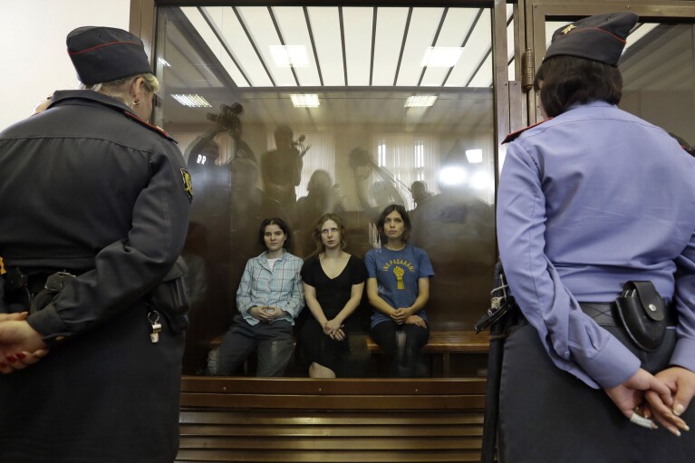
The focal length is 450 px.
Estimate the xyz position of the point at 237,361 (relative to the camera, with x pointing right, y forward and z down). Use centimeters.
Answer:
(-52, 215, 62)

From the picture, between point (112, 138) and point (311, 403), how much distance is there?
131 cm

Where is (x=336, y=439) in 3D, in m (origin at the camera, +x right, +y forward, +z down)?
(-0.04, 1.79, 0.83)

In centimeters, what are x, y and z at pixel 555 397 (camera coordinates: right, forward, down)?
(43, 93, 34)

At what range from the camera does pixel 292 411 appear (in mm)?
1879

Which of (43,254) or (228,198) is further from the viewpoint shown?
(228,198)

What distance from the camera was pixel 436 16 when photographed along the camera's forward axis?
207 cm

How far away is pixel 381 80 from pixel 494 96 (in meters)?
0.87

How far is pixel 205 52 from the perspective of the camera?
86.4 inches

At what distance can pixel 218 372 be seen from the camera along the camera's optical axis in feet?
6.68

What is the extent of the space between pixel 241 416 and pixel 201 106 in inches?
58.6

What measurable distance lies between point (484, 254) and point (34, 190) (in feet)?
6.32

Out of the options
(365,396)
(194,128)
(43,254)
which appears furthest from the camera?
(194,128)

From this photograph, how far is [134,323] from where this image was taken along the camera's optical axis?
3.44 ft

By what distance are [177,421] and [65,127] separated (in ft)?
2.51

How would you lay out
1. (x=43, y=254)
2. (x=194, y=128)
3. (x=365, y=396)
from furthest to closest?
(x=194, y=128), (x=365, y=396), (x=43, y=254)

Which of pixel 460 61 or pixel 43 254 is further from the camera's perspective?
pixel 460 61

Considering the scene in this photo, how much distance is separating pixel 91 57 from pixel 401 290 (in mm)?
1795

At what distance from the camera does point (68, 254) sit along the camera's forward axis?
3.34 ft

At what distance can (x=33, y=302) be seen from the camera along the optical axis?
0.97m

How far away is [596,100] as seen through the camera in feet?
3.34

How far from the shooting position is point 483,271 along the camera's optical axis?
237 centimetres
